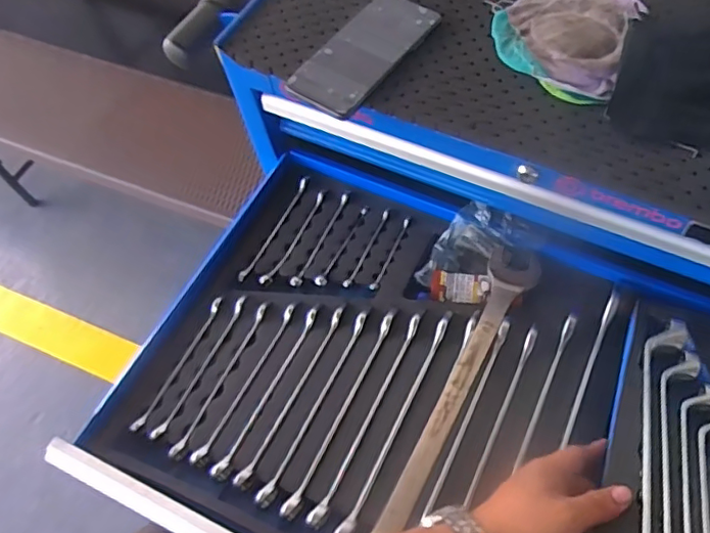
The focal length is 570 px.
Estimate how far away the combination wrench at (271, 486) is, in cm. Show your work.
Opposite edges: (367, 313), (259, 506)
Real size parallel to the image plane ≈ 21.6 cm
Size in the image = √((367 - 259)² + (506 - 313)²) = 221 px
Distance = focal length × real size / size in the image = 570 × 21.6 / 221 = 55.7 cm
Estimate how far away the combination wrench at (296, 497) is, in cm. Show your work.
Opposite edges: (396, 311), (284, 517)
Real size parallel to the image plane ≈ 22.8 cm
Size in the image = √((396 - 284)² + (517 - 311)²) = 234 px
Distance = focal length × real size / size in the image = 570 × 22.8 / 234 = 55.5 cm
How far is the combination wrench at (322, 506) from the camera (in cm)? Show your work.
Opposite edges: (419, 319), (311, 526)
Real size parallel to the image plane ≈ 22.4 cm
Size in the image = √((419 - 311)² + (526 - 319)²) = 233 px
Distance = focal length × real size / size in the image = 570 × 22.4 / 233 = 54.8 cm
